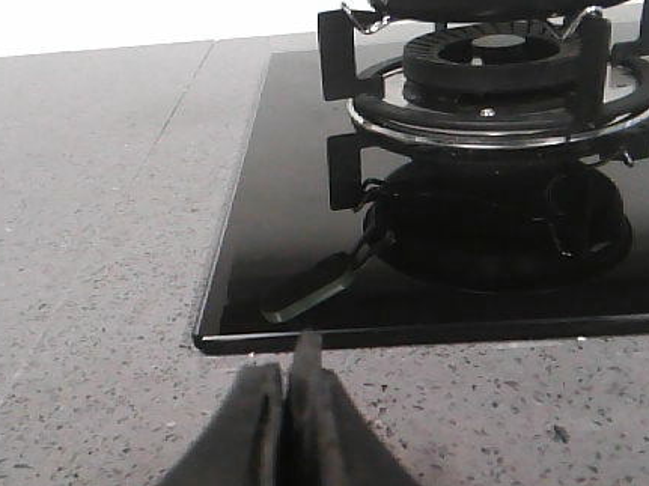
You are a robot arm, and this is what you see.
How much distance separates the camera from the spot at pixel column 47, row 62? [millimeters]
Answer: ~666 millimeters.
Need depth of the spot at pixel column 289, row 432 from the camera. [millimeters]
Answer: ~114 millimeters.
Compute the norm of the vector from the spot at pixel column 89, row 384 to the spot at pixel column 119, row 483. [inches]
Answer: ~2 inches.
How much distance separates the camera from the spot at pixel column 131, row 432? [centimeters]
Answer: ~22 centimeters.
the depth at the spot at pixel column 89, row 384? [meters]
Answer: ~0.24 meters.
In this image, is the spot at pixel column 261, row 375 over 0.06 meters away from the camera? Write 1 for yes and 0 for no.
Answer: 1
